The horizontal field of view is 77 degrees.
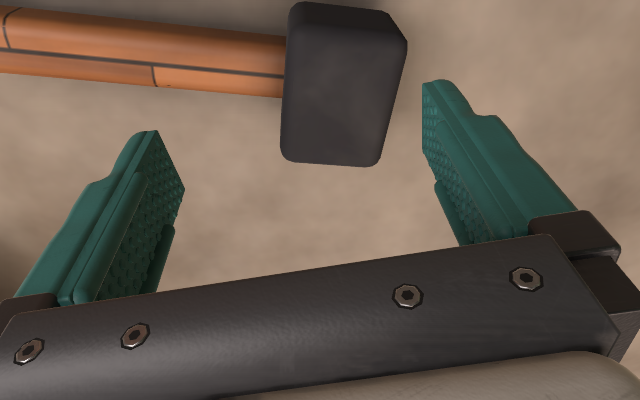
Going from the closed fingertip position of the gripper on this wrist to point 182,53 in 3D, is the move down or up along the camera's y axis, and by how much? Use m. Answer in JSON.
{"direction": "up", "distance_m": 0.051}

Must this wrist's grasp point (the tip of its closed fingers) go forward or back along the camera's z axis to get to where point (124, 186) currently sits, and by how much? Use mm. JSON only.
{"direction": "back", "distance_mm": 33}

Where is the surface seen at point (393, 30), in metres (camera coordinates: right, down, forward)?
(0.033, -0.075, 0.180)

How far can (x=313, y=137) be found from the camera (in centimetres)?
20.2

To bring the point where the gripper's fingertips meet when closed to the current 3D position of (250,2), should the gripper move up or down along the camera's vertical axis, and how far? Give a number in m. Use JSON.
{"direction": "up", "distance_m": 0.083}

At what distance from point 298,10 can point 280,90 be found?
43 mm

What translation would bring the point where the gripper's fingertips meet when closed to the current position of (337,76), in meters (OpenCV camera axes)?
(0.017, -0.033, 0.032)

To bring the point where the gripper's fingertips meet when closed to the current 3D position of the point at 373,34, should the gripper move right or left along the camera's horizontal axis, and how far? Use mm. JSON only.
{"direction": "right", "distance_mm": 33}

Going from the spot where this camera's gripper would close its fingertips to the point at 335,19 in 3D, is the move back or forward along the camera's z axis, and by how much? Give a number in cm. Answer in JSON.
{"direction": "forward", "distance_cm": 3.1}

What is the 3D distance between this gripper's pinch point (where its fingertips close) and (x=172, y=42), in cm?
9.9

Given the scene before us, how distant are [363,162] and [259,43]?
0.268ft

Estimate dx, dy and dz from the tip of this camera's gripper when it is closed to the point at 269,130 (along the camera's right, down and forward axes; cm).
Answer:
(-2.4, -2.3, 11.4)

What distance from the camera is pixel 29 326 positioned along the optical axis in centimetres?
6.9

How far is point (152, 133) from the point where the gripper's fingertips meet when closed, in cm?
5.0

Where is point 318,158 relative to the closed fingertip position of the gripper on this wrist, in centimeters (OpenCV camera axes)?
(0.9, 0.1, 5.9)

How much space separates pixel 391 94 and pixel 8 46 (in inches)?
7.38

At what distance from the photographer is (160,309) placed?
68 mm

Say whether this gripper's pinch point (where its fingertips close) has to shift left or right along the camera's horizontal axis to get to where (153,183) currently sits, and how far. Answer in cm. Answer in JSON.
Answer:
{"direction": "left", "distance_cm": 4.6}

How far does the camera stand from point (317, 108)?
0.632 ft

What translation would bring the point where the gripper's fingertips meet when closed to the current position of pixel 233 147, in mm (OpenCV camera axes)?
(-49, -13, 121)
